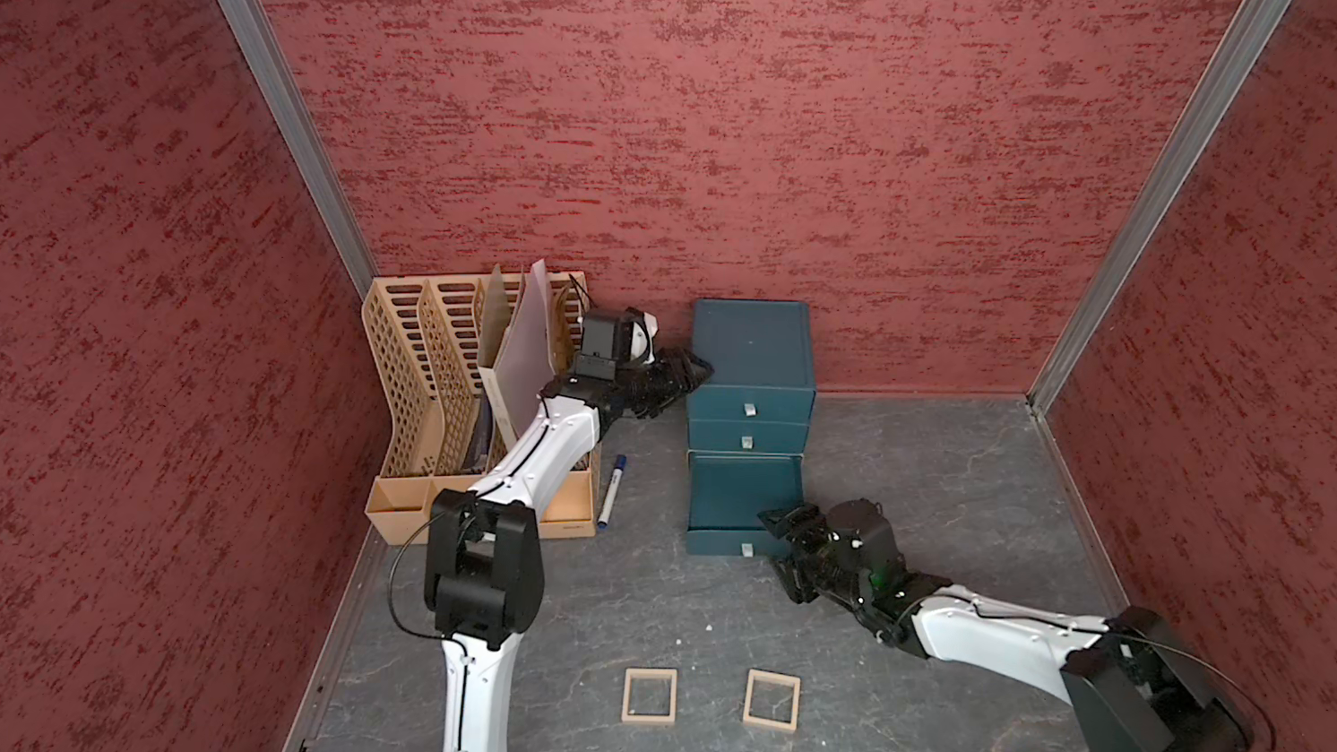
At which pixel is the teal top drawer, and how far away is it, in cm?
(788, 404), 96.2 cm
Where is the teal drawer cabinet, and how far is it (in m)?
(757, 396), 0.963 m
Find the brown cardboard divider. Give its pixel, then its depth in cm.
(492, 293), 99.5 cm
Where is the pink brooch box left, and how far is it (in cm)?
(648, 695), 88.0 cm
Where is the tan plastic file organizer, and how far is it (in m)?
(425, 331), 0.991 m
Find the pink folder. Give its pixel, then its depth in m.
(526, 363), 0.930 m
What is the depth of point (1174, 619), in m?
0.931
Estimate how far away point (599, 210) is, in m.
0.975
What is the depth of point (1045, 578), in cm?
100.3
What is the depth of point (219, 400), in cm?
75.2
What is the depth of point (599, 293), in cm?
108.4
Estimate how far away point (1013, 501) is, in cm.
109.2
